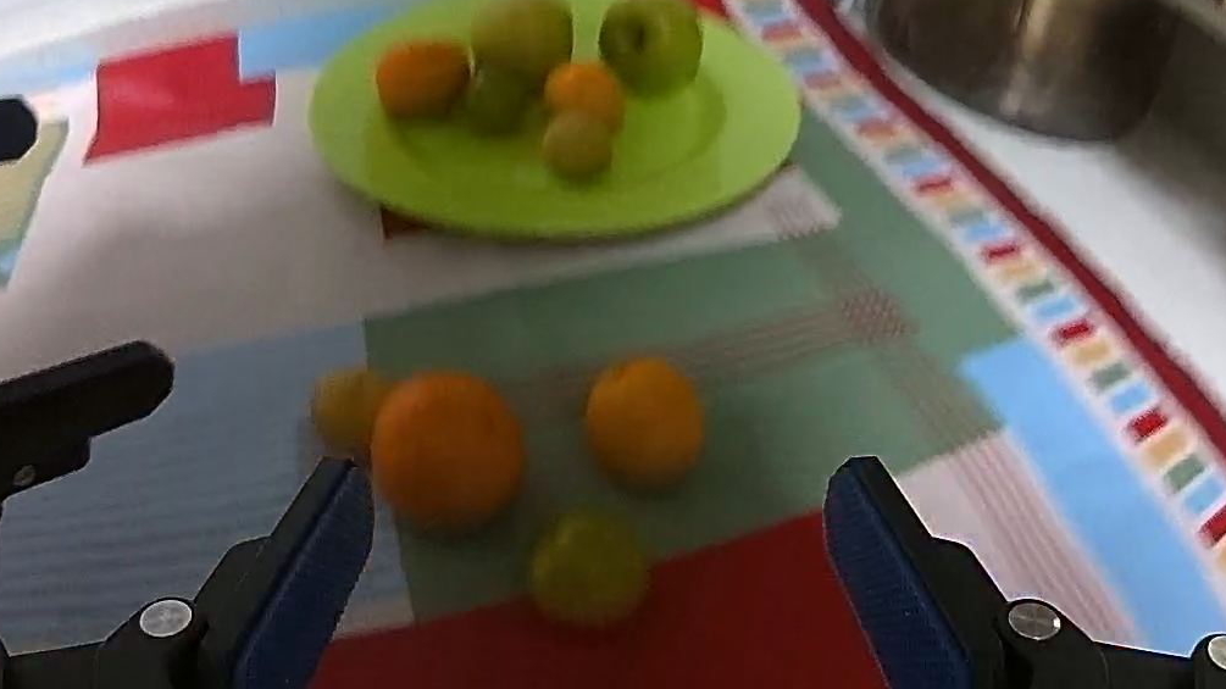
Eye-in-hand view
1. What's the range from the camera to the big yellow-green fruit near [584, 568]? In m, please. A rough figure will do.
0.16
2. From the camera, how far is the green plate near [693, 150]? In m, please. A rough figure will do.
0.32
3. Does a 0.019 meters opening suffice to grasp the orange near [449, 453] across its width? Reply YES or NO.
NO.
